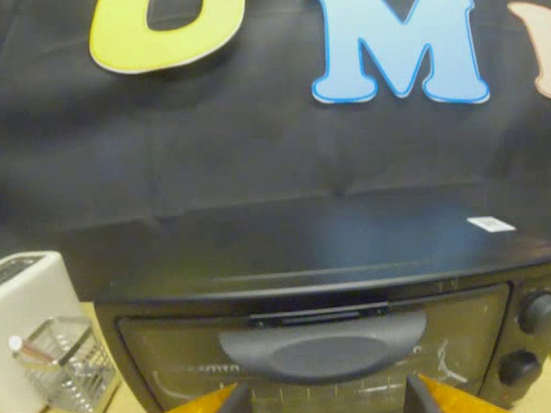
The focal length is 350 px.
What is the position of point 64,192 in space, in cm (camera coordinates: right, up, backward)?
(-43.5, 4.1, -61.2)

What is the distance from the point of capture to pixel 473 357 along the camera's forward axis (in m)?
0.20

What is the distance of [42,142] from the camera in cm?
58.9

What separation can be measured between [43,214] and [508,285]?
0.78m

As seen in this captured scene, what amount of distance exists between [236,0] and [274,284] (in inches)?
25.04

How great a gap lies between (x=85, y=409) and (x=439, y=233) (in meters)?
0.44

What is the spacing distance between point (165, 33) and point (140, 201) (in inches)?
14.74

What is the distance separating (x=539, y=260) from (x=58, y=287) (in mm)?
542

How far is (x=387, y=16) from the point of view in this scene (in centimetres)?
57.8

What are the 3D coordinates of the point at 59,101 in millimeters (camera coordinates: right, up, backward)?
(-447, 249, -577)

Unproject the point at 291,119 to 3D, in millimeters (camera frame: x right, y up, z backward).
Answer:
(27, 182, -614)

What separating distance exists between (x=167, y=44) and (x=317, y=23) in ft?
0.95

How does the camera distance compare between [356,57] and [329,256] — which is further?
[356,57]

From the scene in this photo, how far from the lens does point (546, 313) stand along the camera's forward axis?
0.541 feet

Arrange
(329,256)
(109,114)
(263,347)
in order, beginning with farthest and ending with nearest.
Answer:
(109,114) → (329,256) → (263,347)

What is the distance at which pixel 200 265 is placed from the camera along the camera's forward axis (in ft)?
0.80

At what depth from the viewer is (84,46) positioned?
0.56 m

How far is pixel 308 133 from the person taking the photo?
61.9 cm

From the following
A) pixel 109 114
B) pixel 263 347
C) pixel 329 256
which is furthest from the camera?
pixel 109 114

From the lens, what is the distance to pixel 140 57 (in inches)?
22.87

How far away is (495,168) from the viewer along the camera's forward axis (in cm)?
61.2

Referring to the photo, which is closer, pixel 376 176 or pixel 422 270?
pixel 422 270

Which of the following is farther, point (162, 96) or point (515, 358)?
point (162, 96)
